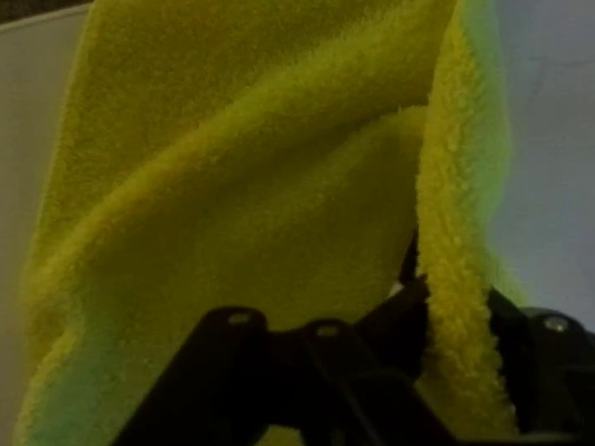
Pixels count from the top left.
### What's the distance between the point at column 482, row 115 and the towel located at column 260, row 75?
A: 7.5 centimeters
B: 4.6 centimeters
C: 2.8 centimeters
A

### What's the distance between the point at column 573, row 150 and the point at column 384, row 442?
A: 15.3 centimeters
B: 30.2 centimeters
A

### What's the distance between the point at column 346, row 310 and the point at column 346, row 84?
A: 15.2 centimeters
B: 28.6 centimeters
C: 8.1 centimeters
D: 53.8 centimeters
C

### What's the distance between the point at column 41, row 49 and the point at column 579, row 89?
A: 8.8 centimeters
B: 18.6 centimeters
B

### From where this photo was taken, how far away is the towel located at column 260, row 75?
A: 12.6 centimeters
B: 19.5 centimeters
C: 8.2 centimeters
B

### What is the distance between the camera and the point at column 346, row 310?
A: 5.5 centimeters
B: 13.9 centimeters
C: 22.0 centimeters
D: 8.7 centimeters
C

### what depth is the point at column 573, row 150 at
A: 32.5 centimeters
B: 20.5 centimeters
B

